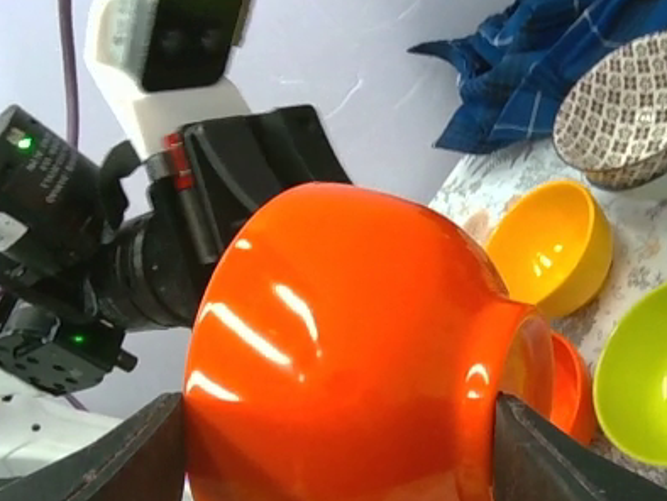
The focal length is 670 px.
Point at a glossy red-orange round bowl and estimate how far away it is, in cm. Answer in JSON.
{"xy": [359, 334], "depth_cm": 13.2}
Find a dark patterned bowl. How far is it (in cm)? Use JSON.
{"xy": [654, 97], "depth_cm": 47.5}
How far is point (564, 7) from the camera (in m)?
0.559
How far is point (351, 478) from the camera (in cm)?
13.1
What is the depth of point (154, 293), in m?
0.281
